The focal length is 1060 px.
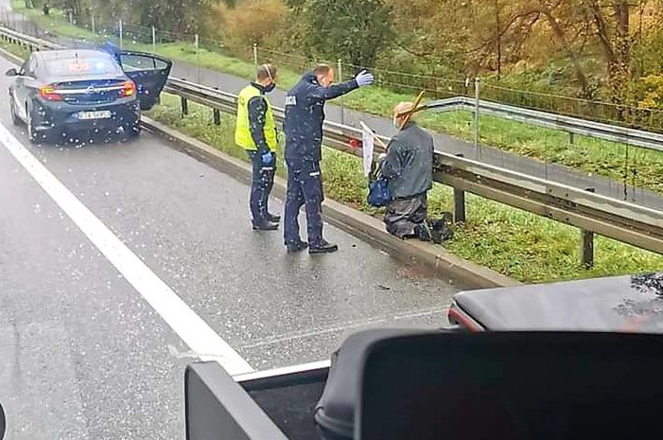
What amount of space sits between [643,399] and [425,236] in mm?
6064

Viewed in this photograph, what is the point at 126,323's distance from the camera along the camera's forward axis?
16.5ft

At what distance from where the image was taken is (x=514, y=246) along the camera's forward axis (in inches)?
254

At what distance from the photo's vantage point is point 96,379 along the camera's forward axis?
13.8 feet

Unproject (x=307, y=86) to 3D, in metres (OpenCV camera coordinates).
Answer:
(-0.16, -0.90, 7.16)

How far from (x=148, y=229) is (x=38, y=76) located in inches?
246

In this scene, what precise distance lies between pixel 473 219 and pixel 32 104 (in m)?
7.44

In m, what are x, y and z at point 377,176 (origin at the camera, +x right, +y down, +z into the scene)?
(0.32, -0.30, 7.34)

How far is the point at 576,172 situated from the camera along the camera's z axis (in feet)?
18.0

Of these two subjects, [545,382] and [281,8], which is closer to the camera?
[545,382]

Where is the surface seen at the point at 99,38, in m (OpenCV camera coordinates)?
(-2.84, -2.23, 13.05)

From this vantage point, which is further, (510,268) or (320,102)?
(320,102)

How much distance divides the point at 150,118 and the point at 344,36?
739 centimetres

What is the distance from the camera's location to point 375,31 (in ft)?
21.0

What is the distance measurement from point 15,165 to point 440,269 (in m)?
5.61

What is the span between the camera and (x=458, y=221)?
718 cm

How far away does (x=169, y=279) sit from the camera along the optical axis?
607 centimetres

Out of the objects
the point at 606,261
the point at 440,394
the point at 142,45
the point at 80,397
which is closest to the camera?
the point at 440,394

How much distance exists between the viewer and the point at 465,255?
6.34 meters

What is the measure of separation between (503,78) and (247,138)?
112 inches

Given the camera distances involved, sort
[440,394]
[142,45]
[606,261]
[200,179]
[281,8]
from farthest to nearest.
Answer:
1. [142,45]
2. [200,179]
3. [281,8]
4. [606,261]
5. [440,394]

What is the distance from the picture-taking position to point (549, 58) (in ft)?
17.3

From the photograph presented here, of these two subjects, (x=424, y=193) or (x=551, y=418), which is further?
(x=424, y=193)
